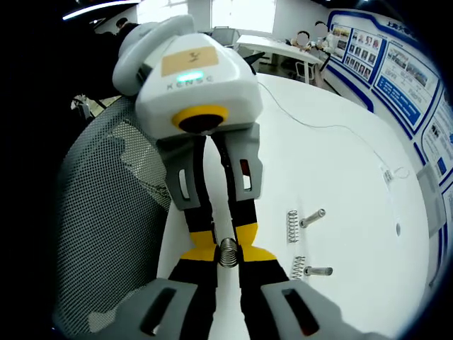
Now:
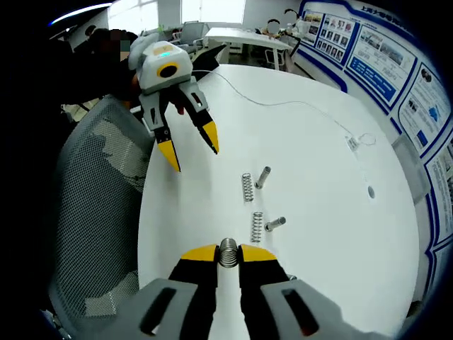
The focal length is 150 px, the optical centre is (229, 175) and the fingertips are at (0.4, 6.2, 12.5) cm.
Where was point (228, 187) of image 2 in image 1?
[271, 224]
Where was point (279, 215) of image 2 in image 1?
[326, 265]
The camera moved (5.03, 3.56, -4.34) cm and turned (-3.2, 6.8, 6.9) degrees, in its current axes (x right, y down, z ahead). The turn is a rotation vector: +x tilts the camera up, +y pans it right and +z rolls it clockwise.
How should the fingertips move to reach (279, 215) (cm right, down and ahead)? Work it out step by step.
In image 1: (326, 265)
Lens distortion: too large to triangulate
Depth by eye ≈ 25.3 cm
Right of the camera ≈ 9.2 cm
Down from the camera ≈ 7.3 cm
Offset = (right, down, depth) − fingertips = (9.2, 7.3, 25.3) − (0.4, 6.2, 12.5) = (8.8, 1.1, 12.8) cm
Between the fingers? no
